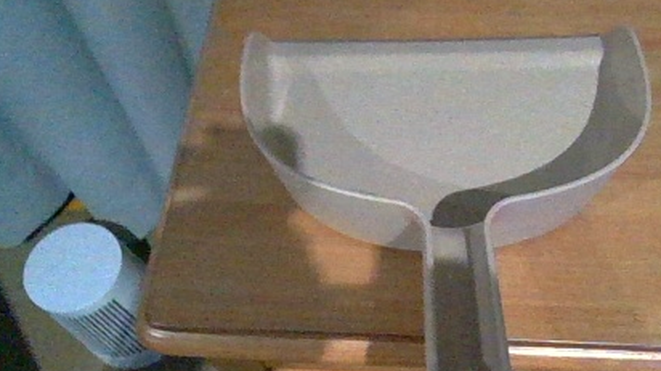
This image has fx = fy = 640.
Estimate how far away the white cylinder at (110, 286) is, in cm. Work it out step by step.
Real size ≈ 11.7 cm
Edges: (71, 335), (136, 255)
Apparent size = √((136 − 71)² + (335 − 255)²) = 103 px
Distance = focal length × real size / apparent size = 640 × 11.7 / 103 = 72.7 cm
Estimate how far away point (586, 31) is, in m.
0.413
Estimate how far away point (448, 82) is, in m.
0.399
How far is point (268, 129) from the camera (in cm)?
37.1
